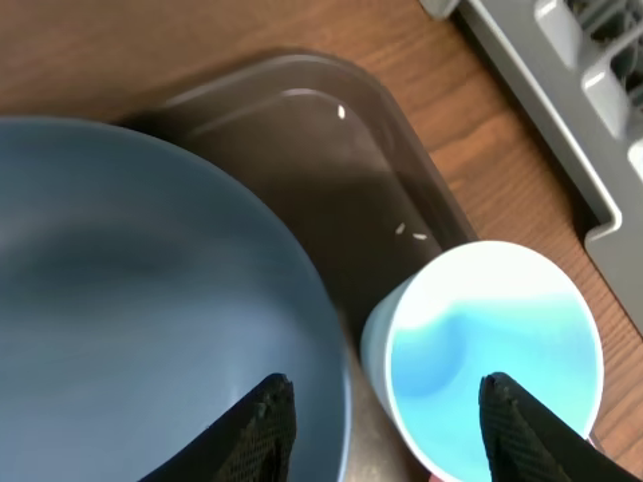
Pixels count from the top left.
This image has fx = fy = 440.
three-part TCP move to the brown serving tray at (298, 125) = Left by 4.3 cm, up by 2.8 cm, forward by 15.4 cm
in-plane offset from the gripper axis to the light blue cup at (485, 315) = Right by 4.1 cm, down by 2.9 cm
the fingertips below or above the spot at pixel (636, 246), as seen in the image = Below
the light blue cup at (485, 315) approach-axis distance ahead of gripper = 7.1 cm
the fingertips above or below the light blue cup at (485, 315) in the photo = Below
